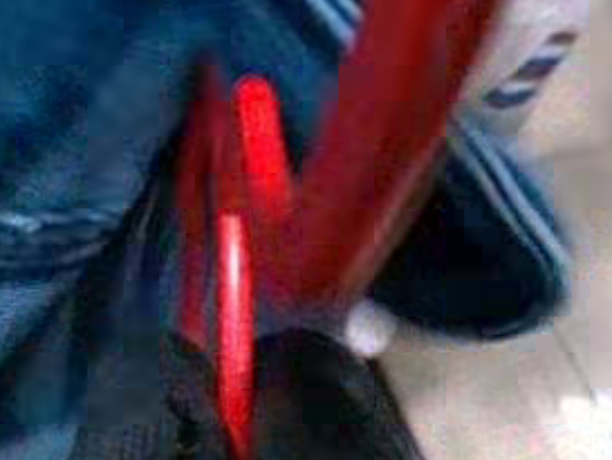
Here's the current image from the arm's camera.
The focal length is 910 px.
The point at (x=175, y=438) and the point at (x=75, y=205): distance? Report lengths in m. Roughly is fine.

0.07 meters.

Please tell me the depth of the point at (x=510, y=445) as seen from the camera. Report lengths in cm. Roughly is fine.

98 centimeters.

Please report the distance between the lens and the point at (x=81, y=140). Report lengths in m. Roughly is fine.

0.12 meters.

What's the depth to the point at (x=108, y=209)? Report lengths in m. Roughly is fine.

0.13 meters.

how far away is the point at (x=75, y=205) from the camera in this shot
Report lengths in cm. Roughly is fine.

13 centimeters.

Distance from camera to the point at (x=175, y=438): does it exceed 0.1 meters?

No.

